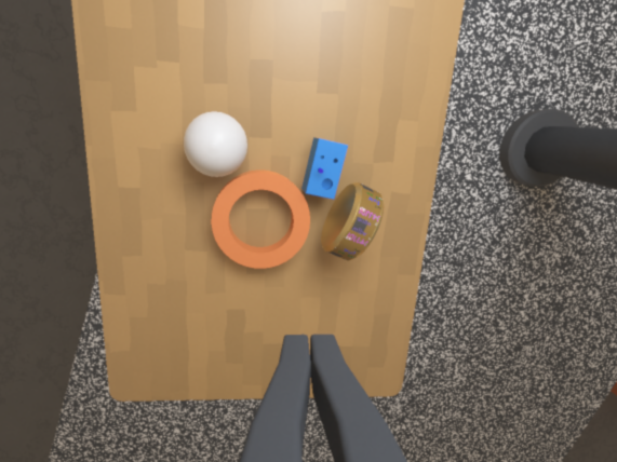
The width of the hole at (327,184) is 0.5 inches.
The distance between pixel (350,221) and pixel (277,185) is 3.8 inches.
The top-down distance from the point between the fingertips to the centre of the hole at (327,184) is 2.8 inches.
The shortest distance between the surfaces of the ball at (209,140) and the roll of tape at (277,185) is 0.4 inches.
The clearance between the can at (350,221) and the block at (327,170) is 0.4 inches.
